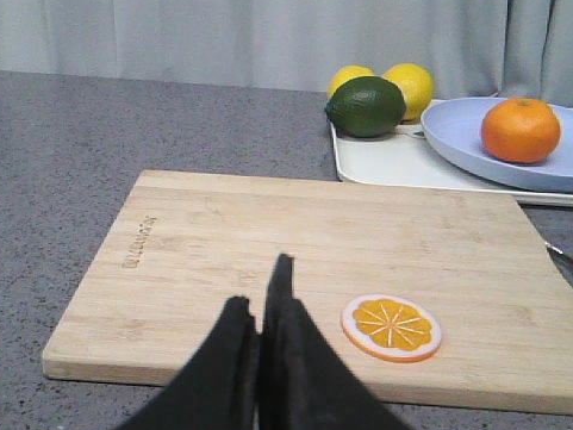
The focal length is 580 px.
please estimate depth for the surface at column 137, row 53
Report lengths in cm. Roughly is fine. 79
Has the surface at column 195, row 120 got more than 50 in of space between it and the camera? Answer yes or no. No
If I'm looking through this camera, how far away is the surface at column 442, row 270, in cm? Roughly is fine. 41
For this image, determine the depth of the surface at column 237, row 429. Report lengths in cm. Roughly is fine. 8
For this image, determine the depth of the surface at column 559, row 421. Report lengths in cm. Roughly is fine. 32
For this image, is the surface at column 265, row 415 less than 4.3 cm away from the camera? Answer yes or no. No
